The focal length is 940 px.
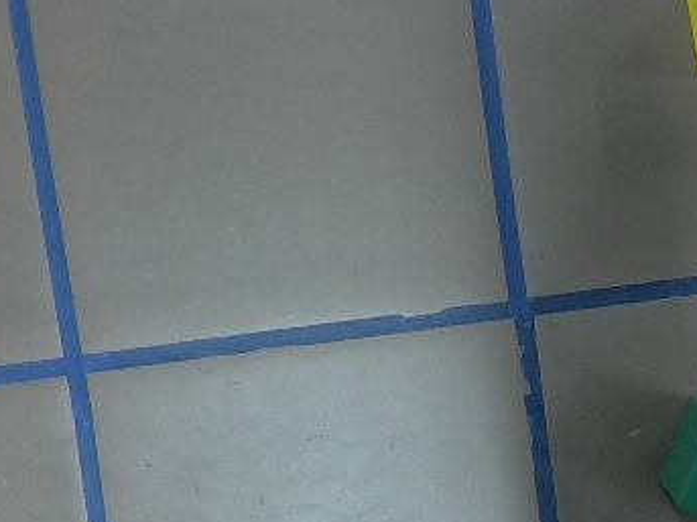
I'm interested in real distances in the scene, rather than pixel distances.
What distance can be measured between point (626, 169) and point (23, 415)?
347 millimetres

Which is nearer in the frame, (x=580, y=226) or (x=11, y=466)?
(x=580, y=226)

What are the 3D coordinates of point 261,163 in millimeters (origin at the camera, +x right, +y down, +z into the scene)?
(-45, -51, 508)

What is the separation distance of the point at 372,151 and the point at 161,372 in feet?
0.535

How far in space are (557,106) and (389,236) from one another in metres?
0.112

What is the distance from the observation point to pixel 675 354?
19.04 inches

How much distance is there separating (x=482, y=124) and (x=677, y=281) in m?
0.132

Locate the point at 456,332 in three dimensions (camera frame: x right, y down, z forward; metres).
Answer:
(0.057, 0.038, 0.498)

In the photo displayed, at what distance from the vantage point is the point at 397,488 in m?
0.504

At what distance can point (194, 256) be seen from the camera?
51.4 centimetres

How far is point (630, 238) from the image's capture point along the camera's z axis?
1.591ft

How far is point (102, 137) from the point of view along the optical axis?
20.39 inches

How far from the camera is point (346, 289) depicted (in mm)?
504

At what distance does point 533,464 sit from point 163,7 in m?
0.310

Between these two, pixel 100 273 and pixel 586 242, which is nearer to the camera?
pixel 586 242

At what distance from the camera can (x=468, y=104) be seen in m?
0.494

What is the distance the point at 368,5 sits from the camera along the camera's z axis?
499 millimetres

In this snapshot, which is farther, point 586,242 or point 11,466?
point 11,466

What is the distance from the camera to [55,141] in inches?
20.52

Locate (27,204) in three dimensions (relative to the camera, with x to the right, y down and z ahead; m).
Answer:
(-0.168, -0.030, 0.524)

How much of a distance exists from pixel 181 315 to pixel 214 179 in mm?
74
